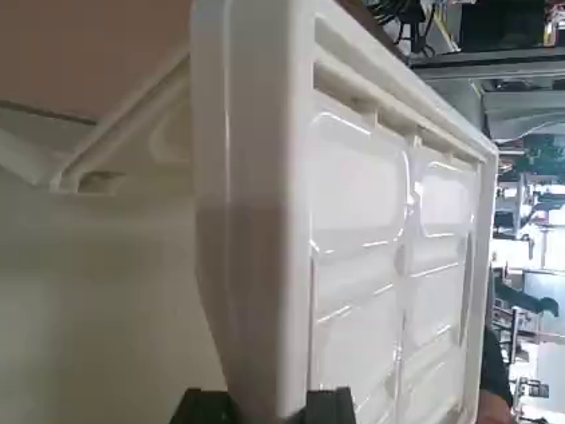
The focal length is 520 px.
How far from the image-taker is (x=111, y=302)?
14.69 inches

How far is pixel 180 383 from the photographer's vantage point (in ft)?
1.45

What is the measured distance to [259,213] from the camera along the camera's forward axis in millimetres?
116

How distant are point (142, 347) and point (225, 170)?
12.61 inches

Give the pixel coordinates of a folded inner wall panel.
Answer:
(125, 145)

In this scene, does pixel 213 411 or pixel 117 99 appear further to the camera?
pixel 117 99

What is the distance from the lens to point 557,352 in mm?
6127

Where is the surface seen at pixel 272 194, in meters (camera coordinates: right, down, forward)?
(-0.002, -0.004, 0.114)

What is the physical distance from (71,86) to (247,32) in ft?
0.88

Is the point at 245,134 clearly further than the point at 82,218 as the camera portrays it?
No

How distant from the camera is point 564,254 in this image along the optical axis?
626.8 cm

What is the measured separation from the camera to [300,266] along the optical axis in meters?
0.12

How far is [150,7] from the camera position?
0.41 meters

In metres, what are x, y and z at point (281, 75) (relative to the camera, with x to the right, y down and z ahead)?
(0.000, -0.029, 0.111)

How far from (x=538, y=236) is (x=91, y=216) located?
6.86 m

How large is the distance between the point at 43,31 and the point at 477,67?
39.86 inches

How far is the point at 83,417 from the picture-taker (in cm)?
35.1

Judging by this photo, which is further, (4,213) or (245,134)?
(4,213)
